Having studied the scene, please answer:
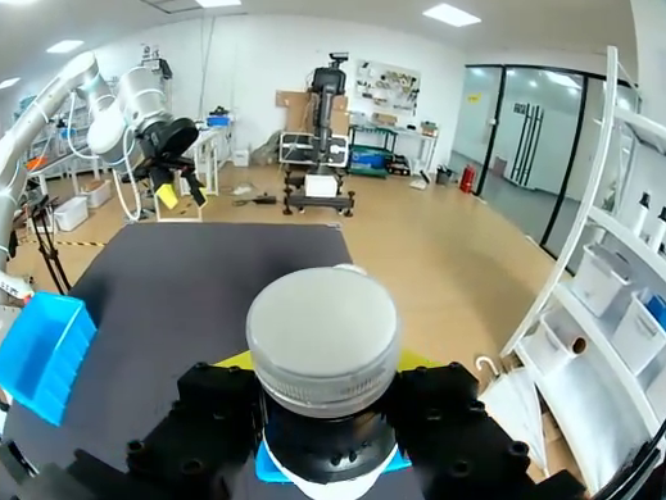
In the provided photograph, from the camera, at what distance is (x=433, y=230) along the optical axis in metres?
2.608

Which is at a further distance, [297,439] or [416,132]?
[416,132]

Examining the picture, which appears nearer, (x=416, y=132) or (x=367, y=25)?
(x=367, y=25)

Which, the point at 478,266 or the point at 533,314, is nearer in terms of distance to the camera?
the point at 533,314

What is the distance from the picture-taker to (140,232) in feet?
2.079

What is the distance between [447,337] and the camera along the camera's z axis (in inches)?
57.70

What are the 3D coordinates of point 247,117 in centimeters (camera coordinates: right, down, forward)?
(-129.2, -197.6, 356.6)

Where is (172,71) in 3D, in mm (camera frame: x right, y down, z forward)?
(-2463, -2710, 2916)

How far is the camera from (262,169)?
353.7 centimetres

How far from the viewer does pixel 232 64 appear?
3090mm

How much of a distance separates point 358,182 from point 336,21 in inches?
101.08

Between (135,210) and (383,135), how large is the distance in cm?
355.3

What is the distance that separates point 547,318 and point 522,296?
0.907m

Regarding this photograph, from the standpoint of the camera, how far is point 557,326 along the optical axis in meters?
0.985

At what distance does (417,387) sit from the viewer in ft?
0.245

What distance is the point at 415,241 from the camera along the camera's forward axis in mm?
2382

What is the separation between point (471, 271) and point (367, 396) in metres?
2.322
